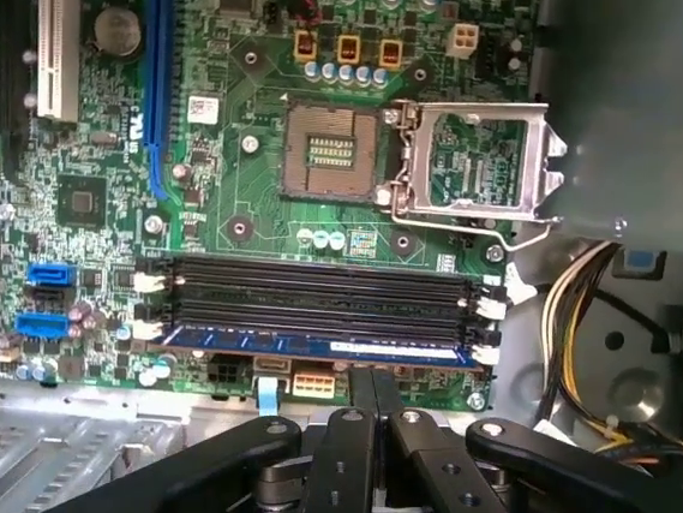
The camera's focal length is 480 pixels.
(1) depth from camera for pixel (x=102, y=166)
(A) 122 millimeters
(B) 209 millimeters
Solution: (B) 209 millimeters
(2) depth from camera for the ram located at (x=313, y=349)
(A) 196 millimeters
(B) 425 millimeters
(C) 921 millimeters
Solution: (A) 196 millimeters
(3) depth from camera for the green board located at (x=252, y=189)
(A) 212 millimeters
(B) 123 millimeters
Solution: (A) 212 millimeters
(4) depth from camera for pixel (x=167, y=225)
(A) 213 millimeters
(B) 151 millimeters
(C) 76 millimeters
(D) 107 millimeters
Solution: (A) 213 millimeters
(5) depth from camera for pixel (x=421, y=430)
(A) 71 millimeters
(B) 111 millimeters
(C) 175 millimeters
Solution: (B) 111 millimeters
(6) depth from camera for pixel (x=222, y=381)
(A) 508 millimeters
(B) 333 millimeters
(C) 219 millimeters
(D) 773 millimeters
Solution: (C) 219 millimeters
